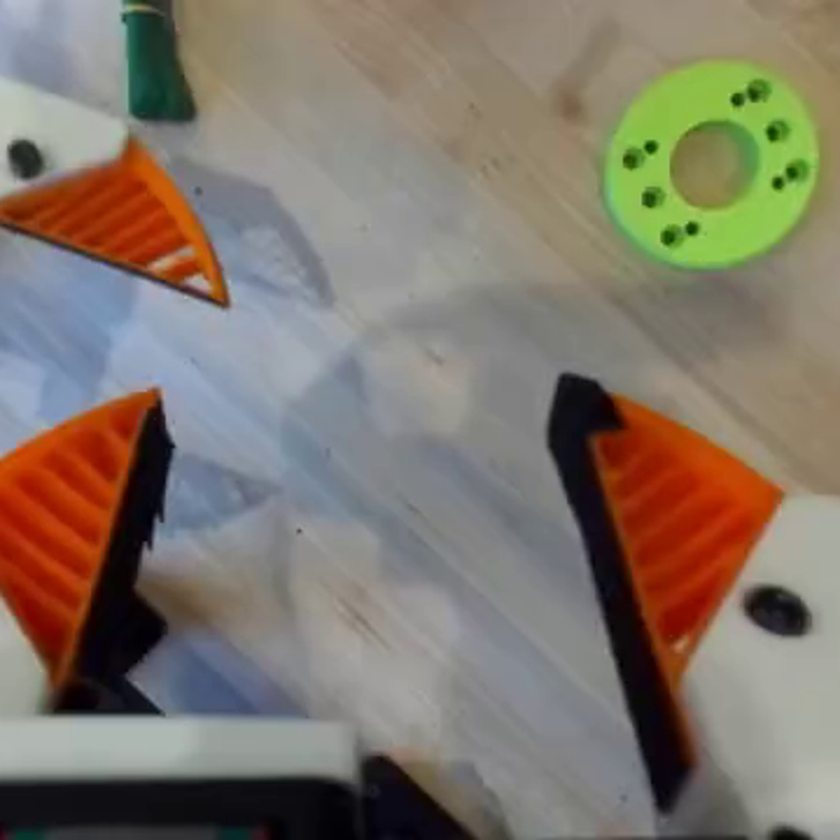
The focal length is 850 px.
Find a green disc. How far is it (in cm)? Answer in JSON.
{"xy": [724, 94], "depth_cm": 37.4}
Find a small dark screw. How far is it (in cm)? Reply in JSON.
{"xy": [24, 155], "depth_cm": 25.4}
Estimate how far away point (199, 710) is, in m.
0.447
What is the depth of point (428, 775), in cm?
43.4
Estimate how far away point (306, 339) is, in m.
0.425
